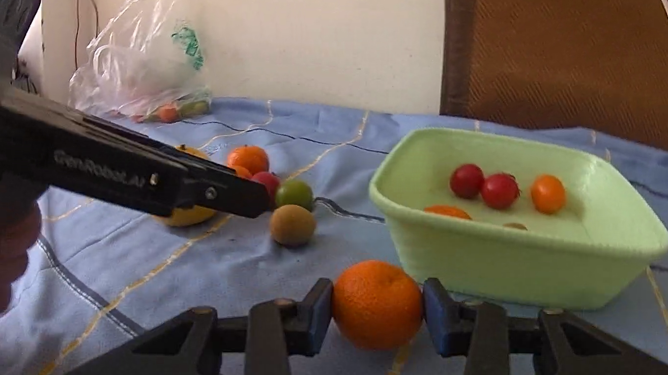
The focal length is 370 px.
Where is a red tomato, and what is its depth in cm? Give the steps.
Pixel: (500, 189)
Edges: (492, 175), (508, 207)
Apparent span = sqrt((508 - 492)^2 + (207 - 175)^2) = 36 px
Real span: about 2.9 cm
Depth = focal length * real span / apparent span = 370 * 2.9 / 36 = 29.8 cm
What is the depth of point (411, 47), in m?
0.46
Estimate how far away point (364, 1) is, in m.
0.45
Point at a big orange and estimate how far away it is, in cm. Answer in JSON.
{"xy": [377, 302], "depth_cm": 12.3}
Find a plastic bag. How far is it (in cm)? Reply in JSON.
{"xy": [142, 72], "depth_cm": 49.9}
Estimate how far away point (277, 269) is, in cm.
21.0
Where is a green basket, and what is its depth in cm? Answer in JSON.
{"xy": [574, 258], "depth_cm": 15.3}
